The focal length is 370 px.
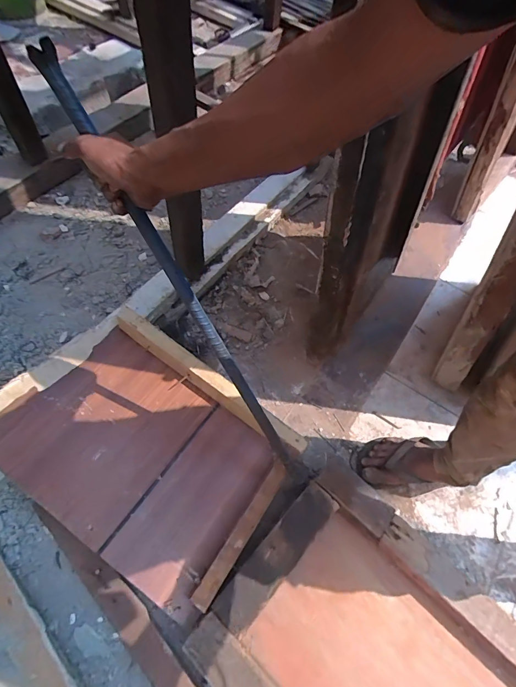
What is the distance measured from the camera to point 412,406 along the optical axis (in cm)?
92.0

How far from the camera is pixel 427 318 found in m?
1.075

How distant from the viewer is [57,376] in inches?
30.26

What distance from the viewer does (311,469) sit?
83.2 cm

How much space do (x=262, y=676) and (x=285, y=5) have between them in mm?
2393

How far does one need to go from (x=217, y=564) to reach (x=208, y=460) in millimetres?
189

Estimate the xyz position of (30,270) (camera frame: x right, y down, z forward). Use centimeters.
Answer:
(-60.6, -19.4, 97.5)

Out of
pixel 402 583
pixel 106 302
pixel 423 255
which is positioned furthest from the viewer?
pixel 423 255

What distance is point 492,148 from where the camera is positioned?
1064mm

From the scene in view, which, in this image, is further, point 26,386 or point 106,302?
point 106,302

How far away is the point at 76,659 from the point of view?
2.043 ft

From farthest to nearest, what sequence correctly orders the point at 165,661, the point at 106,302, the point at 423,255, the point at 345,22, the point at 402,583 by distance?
the point at 423,255
the point at 106,302
the point at 402,583
the point at 165,661
the point at 345,22

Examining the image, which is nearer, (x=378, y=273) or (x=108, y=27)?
(x=378, y=273)

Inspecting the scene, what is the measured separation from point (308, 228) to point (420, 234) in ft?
1.248

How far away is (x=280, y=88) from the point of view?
1.039 feet

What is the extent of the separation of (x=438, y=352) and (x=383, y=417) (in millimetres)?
271

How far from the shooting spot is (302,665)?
61.2cm

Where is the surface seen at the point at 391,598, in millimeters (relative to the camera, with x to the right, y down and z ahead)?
(249, 477, 685)

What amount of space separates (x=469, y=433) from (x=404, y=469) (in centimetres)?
21.3

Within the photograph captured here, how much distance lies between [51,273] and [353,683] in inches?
43.45

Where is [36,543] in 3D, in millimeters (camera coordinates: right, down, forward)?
(-423, 381, 697)

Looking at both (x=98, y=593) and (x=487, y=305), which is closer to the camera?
(x=98, y=593)

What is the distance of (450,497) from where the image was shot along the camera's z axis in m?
0.823
